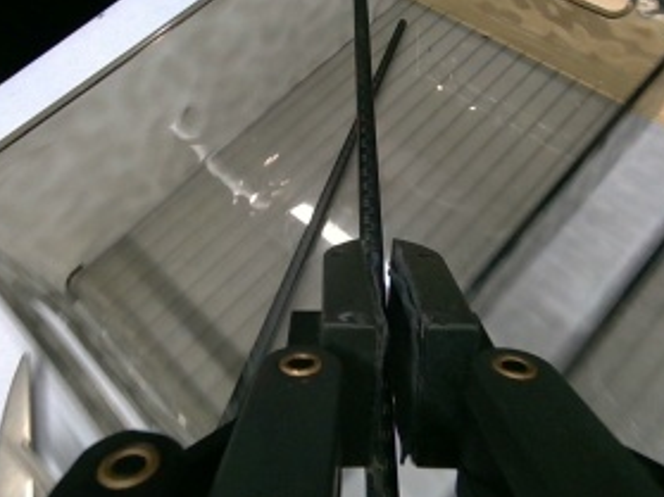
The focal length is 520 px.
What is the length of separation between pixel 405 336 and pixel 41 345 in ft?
0.372

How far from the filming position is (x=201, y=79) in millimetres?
228

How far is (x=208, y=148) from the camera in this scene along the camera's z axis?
25.5 cm

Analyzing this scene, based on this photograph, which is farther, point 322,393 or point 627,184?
point 627,184

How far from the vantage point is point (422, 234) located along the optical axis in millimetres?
226

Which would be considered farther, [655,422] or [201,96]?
[201,96]

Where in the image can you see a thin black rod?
(367, 181)

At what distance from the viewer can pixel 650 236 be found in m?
0.214

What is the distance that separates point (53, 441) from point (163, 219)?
10.5cm

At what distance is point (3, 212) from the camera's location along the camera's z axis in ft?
0.625

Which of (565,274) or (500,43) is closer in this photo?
(565,274)

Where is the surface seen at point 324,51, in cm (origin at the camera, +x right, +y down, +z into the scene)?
(-0.4, -10.6, 27.5)

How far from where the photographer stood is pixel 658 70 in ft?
0.767

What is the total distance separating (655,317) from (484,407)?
0.171m

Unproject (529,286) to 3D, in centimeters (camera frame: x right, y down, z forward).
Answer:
(8.0, 1.5, 21.0)

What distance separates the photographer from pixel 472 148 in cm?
24.3

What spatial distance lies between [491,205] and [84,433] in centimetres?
19.5

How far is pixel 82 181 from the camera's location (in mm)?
213
